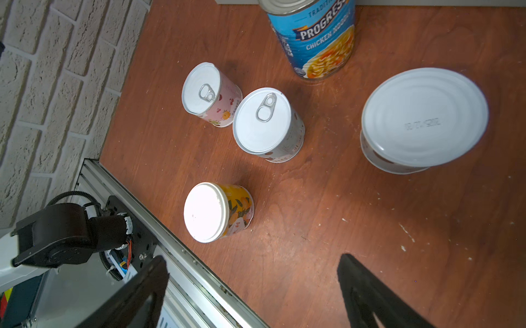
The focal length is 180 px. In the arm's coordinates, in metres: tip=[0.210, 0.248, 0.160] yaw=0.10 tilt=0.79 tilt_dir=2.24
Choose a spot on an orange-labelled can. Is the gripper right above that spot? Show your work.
Orange-labelled can: at (217, 211)
Going straight down, the gripper lands at: (310, 223)
Gap right in the image ≈ -0.087 m
Gap up in the image ≈ 0.017 m
Image right, in the arm's axes = (cos(yaw), sin(yaw)) = (cos(0.10), sin(0.10)) = (0.995, 0.100)
Image up, in the arm's axes = (-sin(yaw), cos(yaw)) = (-0.100, 0.995)
Move = gap right × image right + gap up × image up = -0.087 × (0.995, 0.100) + 0.017 × (-0.100, 0.995) = (-0.088, 0.008) m
Goal = tip + move = (0.210, 0.248) + (-0.088, 0.008) = (0.122, 0.256) m
Length of the move = √((-0.088)² + 0.008²) = 0.088 m
Lined up (within 0.02 m)? 0.088 ≥ 0.02, so no
